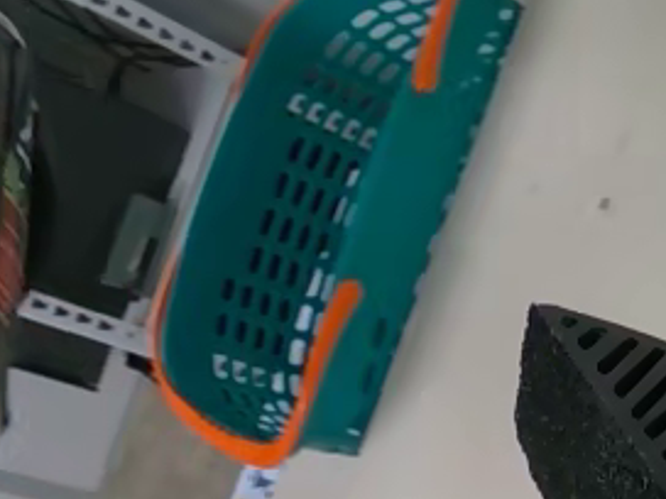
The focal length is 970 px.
How much distance separates the camera from pixel (214,113) (millimetres)? Reply in plain English. The distance between the lens and pixel (214,113) is 1252mm.
Tell me if pixel (466,365) is farther away than pixel (650,255). Return a boolean. true
Tell me the distance from the camera to pixel (231,287). Answer in millimetres. Reply in plain English. Pixel (231,287) appears at a camera distance of 808mm.
Checking: how far is pixel (493,282) from my camera right now (millimetres)? Reply in plain English. From the viewpoint of this photo, pixel (493,282) is 566mm away.
What's the z-distance of pixel (610,368) from the camera (millimetres)? Reply in plain English. The depth of pixel (610,368) is 104mm.
Is the gap between the camera and pixel (106,162) smaller than 500mm? Return a boolean. false
How far do you reckon pixel (106,162) is from pixel (610,368) (millimetres)? Reply in plain English. Measured in 3D, the distance from pixel (106,162) to pixel (610,368) is 1153mm.
Give the 3D distance separating pixel (650,255) and pixel (231,287). Answer in millimetres. Reply in plain English. The segment joining pixel (650,255) and pixel (231,287) has a length of 407mm.
